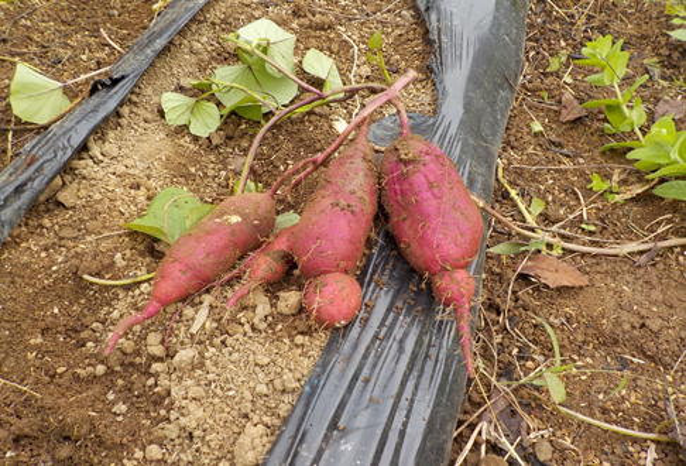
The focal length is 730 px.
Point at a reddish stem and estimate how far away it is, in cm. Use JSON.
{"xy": [345, 133], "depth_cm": 63.2}
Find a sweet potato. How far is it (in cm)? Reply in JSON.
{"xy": [434, 222], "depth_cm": 58.4}
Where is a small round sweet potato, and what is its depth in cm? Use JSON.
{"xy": [332, 300], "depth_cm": 55.4}
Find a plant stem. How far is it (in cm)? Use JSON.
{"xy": [291, 110], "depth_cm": 66.7}
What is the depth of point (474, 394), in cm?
58.9
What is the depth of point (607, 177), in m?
0.74
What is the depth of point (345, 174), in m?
0.61
